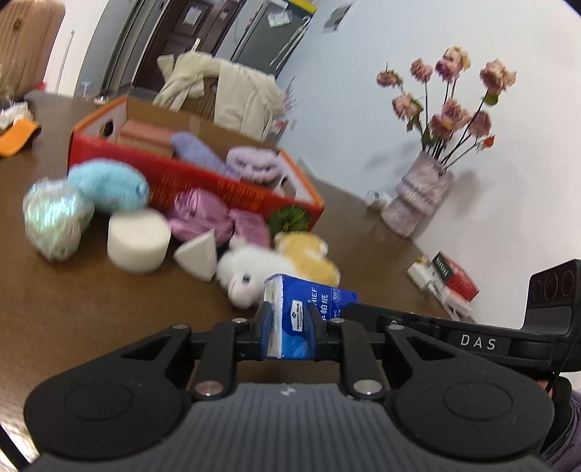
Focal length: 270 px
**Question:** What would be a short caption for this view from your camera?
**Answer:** Gripper at a cluttered wooden table

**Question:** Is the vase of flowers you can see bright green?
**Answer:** No, the vase is a pale pinkish-mauve colour.

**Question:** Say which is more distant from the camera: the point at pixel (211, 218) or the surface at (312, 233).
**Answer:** the surface at (312, 233)

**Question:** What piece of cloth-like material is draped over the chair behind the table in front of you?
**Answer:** A cream-coloured garment or cloth

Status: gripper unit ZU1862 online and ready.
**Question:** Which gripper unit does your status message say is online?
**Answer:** The status message says gripper unit ZU1862 is online.

